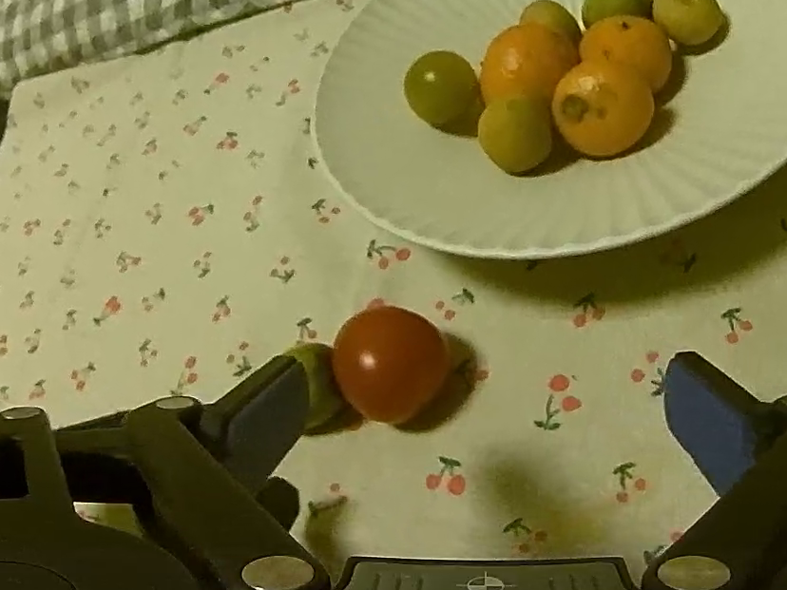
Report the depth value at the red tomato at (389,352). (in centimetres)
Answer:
21
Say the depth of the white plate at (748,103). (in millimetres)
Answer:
228
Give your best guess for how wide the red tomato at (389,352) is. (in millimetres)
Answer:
36
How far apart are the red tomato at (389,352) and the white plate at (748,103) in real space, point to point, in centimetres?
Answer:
14
